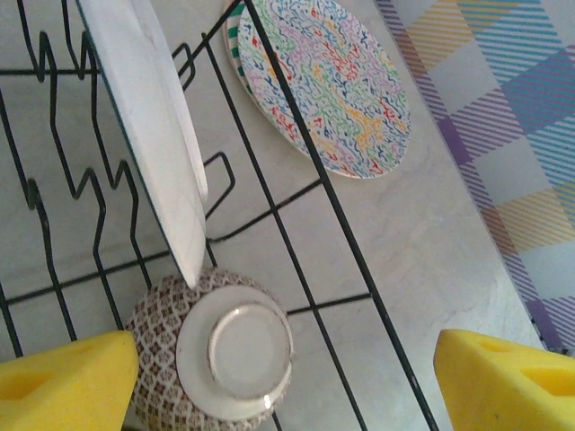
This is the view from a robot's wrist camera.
direction to move the colourful plate @ (323, 81) to reach the white plate @ (153, 135), left or right: left
The side of the image the dish rack @ (275, 209) must move toward to reach the white plate @ (153, 135) is the left.
To reach the colourful plate @ (323, 81), the small patterned bowl @ (225, 359) would have to move horizontally in the image, toward the right.
Vertical direction of the dish rack @ (275, 209) from the small patterned bowl @ (225, 359) in the frame: up
The answer for where the dish rack @ (275, 209) is vertically in the image relative to the white plate @ (153, 135) is down.
Relative to the small patterned bowl @ (225, 359), the white plate @ (153, 135) in camera depth is closer.
